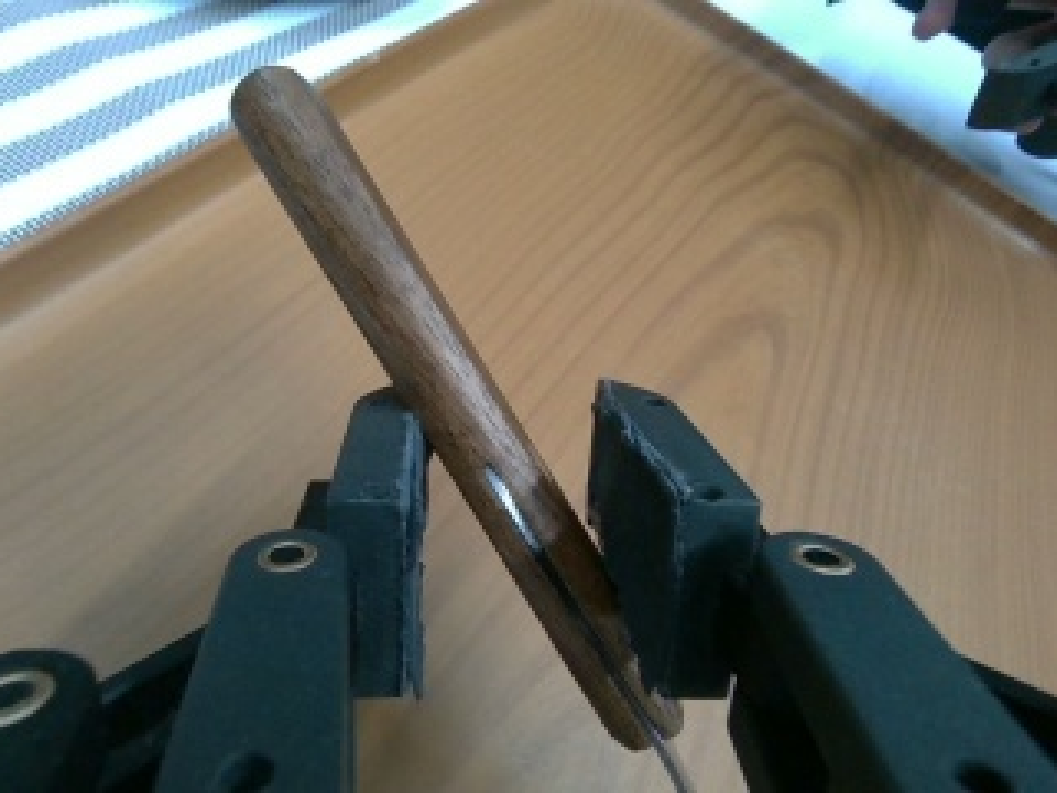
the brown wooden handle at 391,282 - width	1 cm
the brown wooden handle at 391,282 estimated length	9 cm
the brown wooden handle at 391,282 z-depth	9 cm
